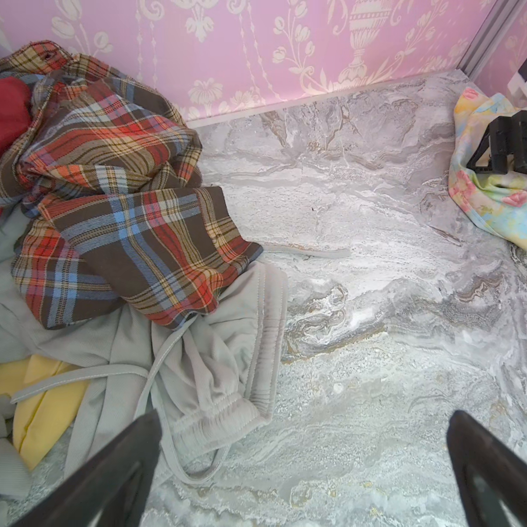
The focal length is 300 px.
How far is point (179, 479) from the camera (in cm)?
24.9
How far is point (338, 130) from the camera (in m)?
0.49
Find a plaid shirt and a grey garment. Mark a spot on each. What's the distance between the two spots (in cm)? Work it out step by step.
Plaid shirt: at (132, 235), depth: about 24.6 cm
Grey garment: at (208, 385), depth: about 24.9 cm
Offset across the image: about 13.4 cm
Depth offset = 24.9 - 24.6 = 0.3 cm
Straight-line distance = sqrt(offset across the image^2 + depth offset^2) = sqrt(13.4^2 + 0.3^2) = 13.4 cm
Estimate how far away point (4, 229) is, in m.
0.31
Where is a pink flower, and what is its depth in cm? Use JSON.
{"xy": [519, 198], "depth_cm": 42.6}
